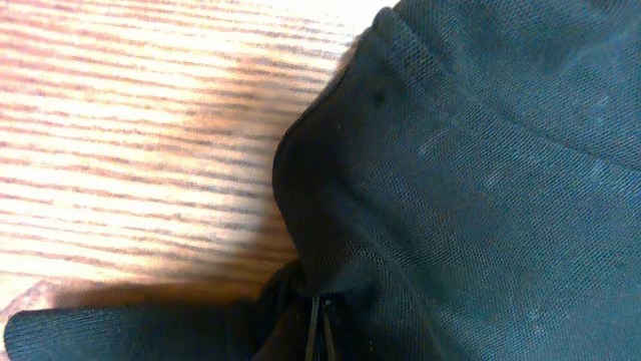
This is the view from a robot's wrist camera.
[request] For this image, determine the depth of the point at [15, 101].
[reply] 10 centimetres.
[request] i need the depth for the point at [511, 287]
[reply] 10 centimetres.
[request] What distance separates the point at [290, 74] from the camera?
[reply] 10 centimetres.
